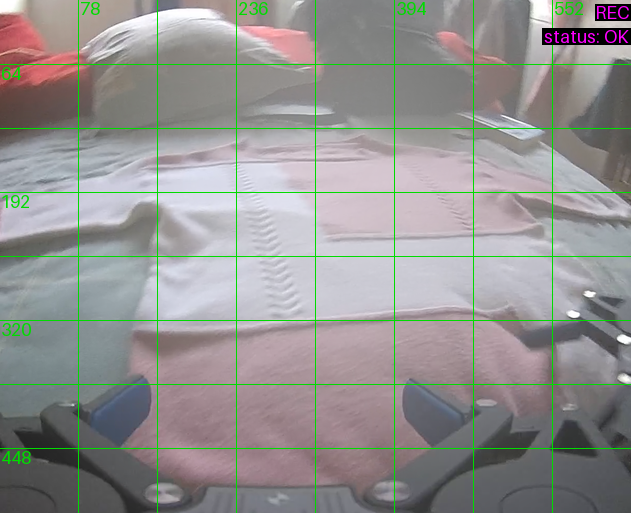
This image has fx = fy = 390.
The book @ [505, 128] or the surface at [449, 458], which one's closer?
the surface at [449, 458]

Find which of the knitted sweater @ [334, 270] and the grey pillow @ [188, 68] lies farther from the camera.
the grey pillow

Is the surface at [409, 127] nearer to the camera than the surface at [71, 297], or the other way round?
the surface at [71, 297]

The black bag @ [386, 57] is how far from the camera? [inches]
27.1 inches

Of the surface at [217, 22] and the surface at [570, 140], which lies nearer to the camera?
the surface at [217, 22]

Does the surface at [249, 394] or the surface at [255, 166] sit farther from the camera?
the surface at [255, 166]

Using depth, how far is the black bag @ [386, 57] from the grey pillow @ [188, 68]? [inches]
15.1 inches

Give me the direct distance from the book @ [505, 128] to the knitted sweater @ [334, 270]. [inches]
31.4 inches

